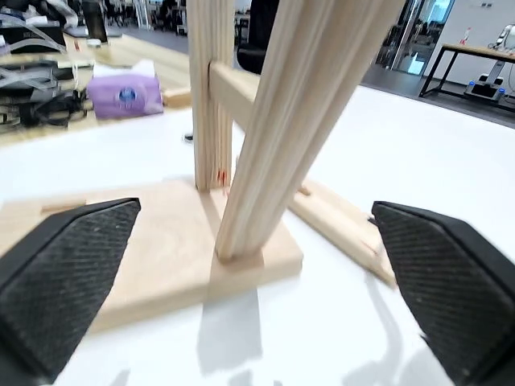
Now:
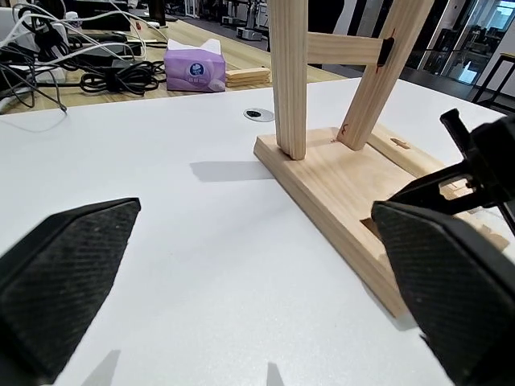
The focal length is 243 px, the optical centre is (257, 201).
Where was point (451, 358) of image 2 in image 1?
on the gripper
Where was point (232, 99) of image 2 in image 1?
[170, 121]
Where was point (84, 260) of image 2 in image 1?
on the gripper
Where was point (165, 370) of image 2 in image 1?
out of view
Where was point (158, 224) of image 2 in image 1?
hidden
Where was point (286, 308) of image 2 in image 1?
out of view
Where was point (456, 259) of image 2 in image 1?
on the gripper
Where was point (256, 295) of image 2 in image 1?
out of view
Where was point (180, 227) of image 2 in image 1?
hidden
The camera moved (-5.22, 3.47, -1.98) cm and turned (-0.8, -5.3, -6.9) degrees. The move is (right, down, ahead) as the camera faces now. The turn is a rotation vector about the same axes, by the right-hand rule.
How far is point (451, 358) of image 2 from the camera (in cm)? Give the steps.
Match in image 1: it moves with the camera, so can't triangulate
Estimated depth ≈ 6.0 cm
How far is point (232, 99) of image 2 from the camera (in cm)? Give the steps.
Match in image 1: (170, 121)
Lens distortion: small
Without the rotation = (170, 121) rotated by (0.8, 5.3, 6.9) degrees = (204, 111)
Shift in x = 204 - 232 = -28 px
Pixels from centre = 204 - 257 = -53 px
Depth = (focal length * move right - pixels from centre * move ahead) / shift = (243 * (-5.22) - (-53) * (-1.98)) / (-28) = (-1268.46 - 104.94) / (-28) = -1373.4 / (-28) = 49.1 cm
